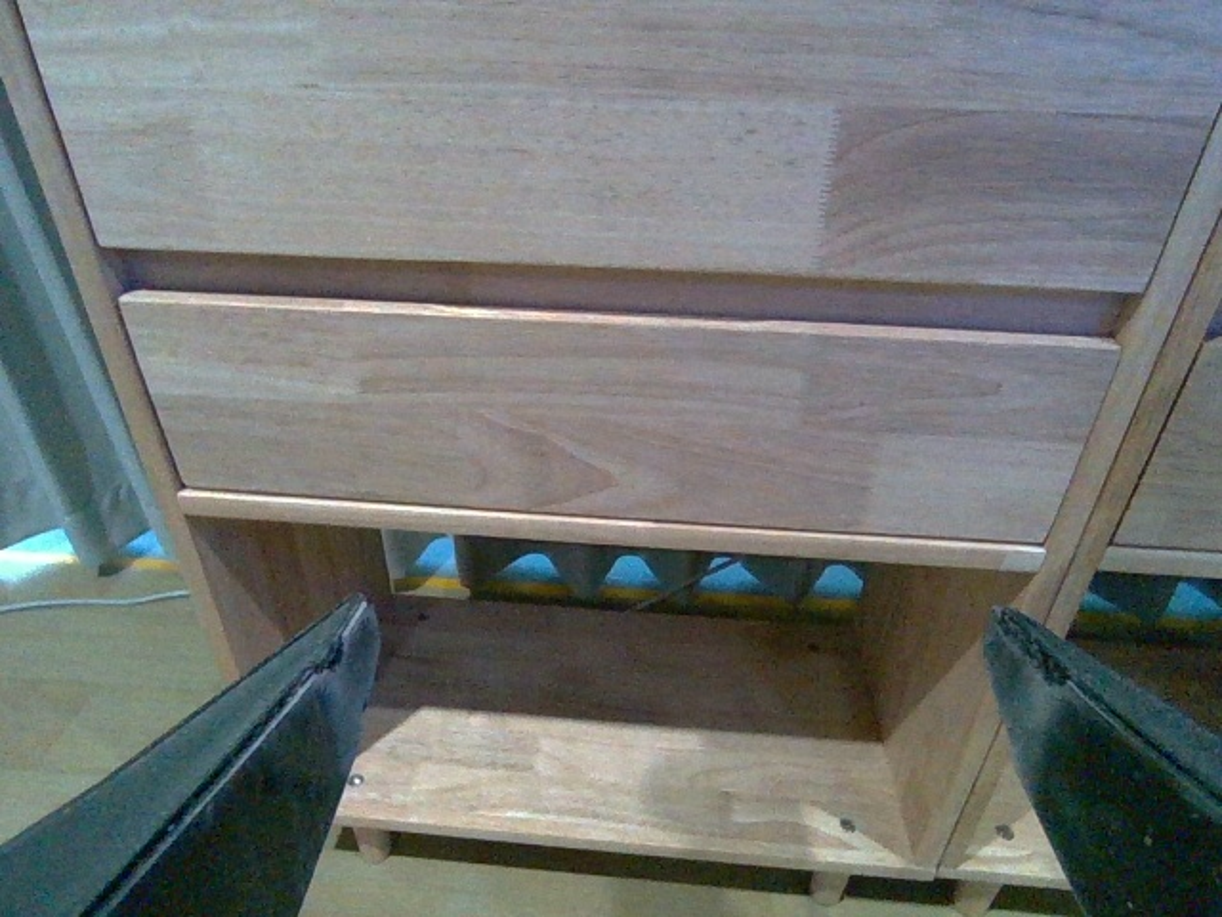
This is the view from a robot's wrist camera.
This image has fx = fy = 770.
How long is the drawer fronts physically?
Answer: ~53.8 cm
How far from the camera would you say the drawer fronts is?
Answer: ~43.0 cm
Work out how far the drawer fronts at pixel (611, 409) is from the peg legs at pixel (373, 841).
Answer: ~55.3 cm
